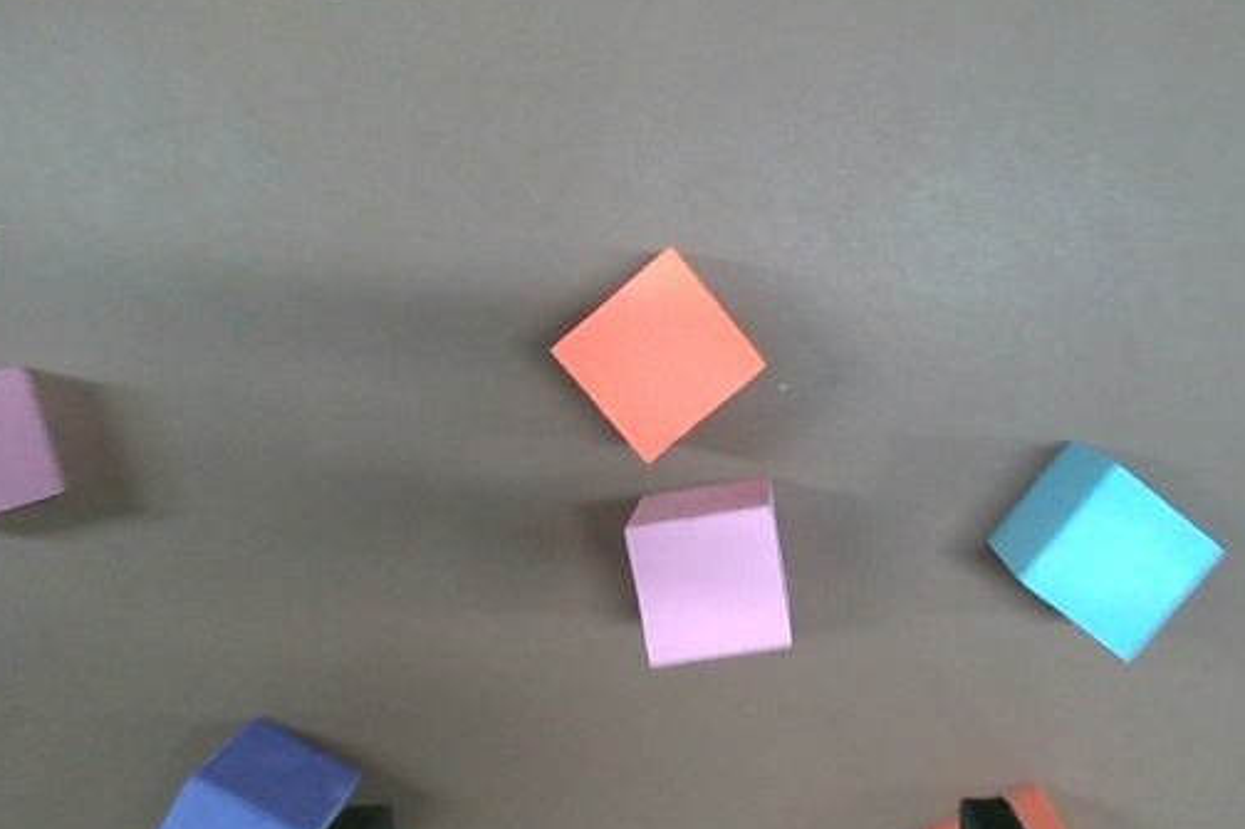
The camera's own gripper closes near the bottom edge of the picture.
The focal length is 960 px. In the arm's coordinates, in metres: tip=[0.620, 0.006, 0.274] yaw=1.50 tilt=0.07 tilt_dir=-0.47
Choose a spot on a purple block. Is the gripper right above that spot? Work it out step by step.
Purple block: at (701, 545)
Where the gripper would land: (725, 513)
Gap right in the picture: about -0.009 m
Gap up in the picture: about -0.013 m
Picture right, in the arm's axes = (cos(yaw), sin(yaw)) = (cos(1.50), sin(1.50)) = (0.071, 0.997)
Picture up, in the arm's axes = (-sin(yaw), cos(yaw)) = (-0.997, 0.071)
Move = gap right * picture right + gap up * picture up = -0.009 * (0.071, 0.997) + (-0.013) * (-0.997, 0.071) = (0.012, -0.010) m
Goal = tip + move = (0.620, 0.006) + (0.012, -0.010) = (0.632, -0.004) m
Length of the move = sqrt(0.012^2 + (-0.010)^2) = 0.016 m
Lined up (within 0.02 m)? 0.016 < 0.02, so yes
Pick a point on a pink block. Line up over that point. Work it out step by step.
Pink block: at (3, 466)
Where the gripper would land: (725, 513)
Gap right in the picture: about -0.312 m
Gap up in the picture: about 0.018 m
Picture right, in the arm's axes = (cos(yaw), sin(yaw)) = (cos(1.50), sin(1.50)) = (0.071, 0.997)
Picture up, in the arm's axes = (-sin(yaw), cos(yaw)) = (-0.997, 0.071)
Move = gap right * picture right + gap up * picture up = -0.312 * (0.071, 0.997) + 0.018 * (-0.997, 0.071) = (-0.040, -0.310) m
Goal = tip + move = (0.620, 0.006) + (-0.040, -0.310) = (0.580, -0.304) m
Length of the move = sqrt((-0.040)^2 + (-0.310)^2) = 0.313 m
Lined up already (within 0.02 m)? 0.313 >= 0.02, so no
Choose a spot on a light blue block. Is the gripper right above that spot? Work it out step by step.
Light blue block: at (1092, 540)
Where the gripper would land: (725, 513)
Gap right in the picture: about 0.146 m
Gap up in the picture: about -0.013 m
Picture right, in the arm's axes = (cos(yaw), sin(yaw)) = (cos(1.50), sin(1.50)) = (0.071, 0.997)
Picture up, in the arm's axes = (-sin(yaw), cos(yaw)) = (-0.997, 0.071)
Move = gap right * picture right + gap up * picture up = 0.146 * (0.071, 0.997) + (-0.013) * (-0.997, 0.071) = (0.023, 0.145) m
Goal = tip + move = (0.620, 0.006) + (0.023, 0.145) = (0.643, 0.151) m
Length of the move = sqrt(0.023^2 + 0.145^2) = 0.147 m
Lined up (within 0.02 m)? 0.147 >= 0.02, so no
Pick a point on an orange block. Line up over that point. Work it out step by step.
Orange block: at (657, 355)
Where the gripper would land: (725, 513)
Gap right in the picture: about -0.025 m
Gap up in the picture: about 0.063 m
Picture right, in the arm's axes = (cos(yaw), sin(yaw)) = (cos(1.50), sin(1.50)) = (0.071, 0.997)
Picture up, in the arm's axes = (-sin(yaw), cos(yaw)) = (-0.997, 0.071)
Move = gap right * picture right + gap up * picture up = -0.025 * (0.071, 0.997) + 0.063 * (-0.997, 0.071) = (-0.065, -0.020) m
Goal = tip + move = (0.620, 0.006) + (-0.065, -0.020) = (0.555, -0.014) m
Length of the move = sqrt((-0.065)^2 + (-0.020)^2) = 0.068 m
Lined up already (within 0.02 m)? 0.068 >= 0.02, so no
